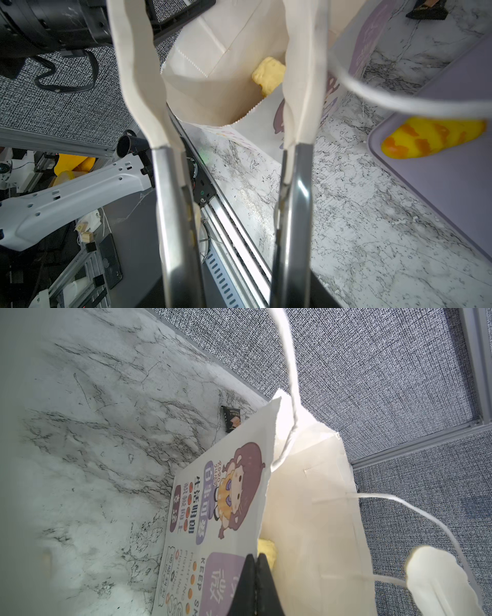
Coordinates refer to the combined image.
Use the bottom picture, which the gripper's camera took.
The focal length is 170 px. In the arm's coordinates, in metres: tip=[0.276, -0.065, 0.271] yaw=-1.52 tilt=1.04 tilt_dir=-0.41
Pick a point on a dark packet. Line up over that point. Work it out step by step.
Dark packet: at (232, 419)
Spot straight below the gripper: (224, 561)
Error right in the image ≈ 0.122 m
Error up in the image ≈ 0.299 m
Image right, in the arm's axes = (cos(yaw), sin(yaw)) = (cos(-1.52), sin(-1.52)) = (0.051, -0.999)
Image up, in the arm's axes = (-sin(yaw), cos(yaw)) = (0.999, 0.051)
Move = error right × image right + error up × image up = 0.122 × (0.051, -0.999) + 0.299 × (0.999, 0.051) = (0.305, -0.107) m
Target = tip + move = (0.276, -0.065) + (0.305, -0.107) = (0.581, -0.172) m
Length of the move = √(0.305² + (-0.107)²) = 0.323 m
Already lined up (within 0.02 m)? 0.323 ≥ 0.02, so no
